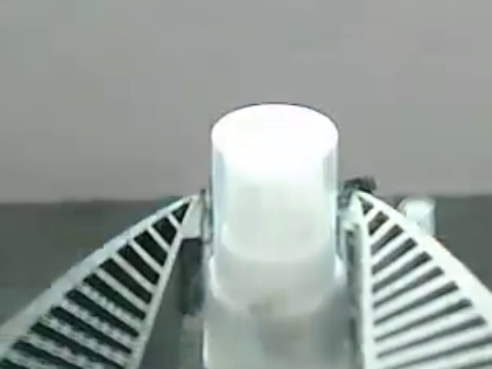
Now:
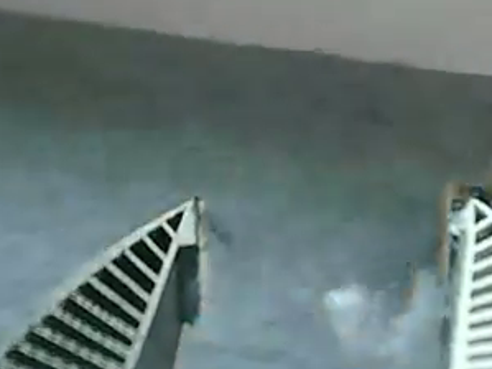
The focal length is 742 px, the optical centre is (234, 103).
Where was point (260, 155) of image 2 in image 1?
hidden
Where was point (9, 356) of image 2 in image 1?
on the gripper
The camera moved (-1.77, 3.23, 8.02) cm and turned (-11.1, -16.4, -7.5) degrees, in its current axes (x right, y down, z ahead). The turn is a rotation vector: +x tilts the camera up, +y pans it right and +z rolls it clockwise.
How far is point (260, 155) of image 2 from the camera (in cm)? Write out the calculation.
Same point in image 1: hidden, so can't triangulate
Estimated depth ≈ 41.9 cm
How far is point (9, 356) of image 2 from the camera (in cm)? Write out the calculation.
Same point in image 1: it moves with the camera, so can't triangulate
Estimated depth ≈ 9.2 cm
